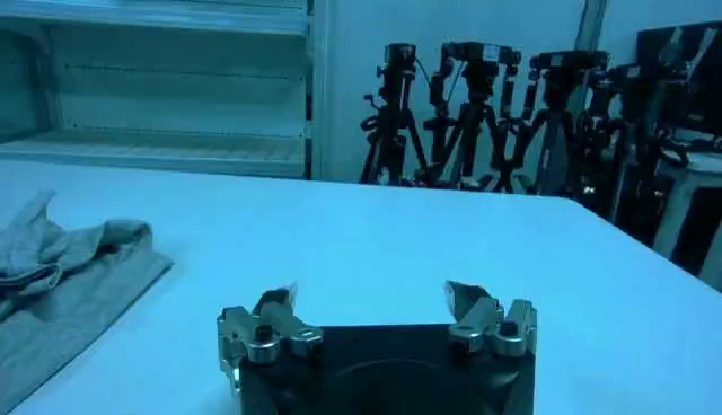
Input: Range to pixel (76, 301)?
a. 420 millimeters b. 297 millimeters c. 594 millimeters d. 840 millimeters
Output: b
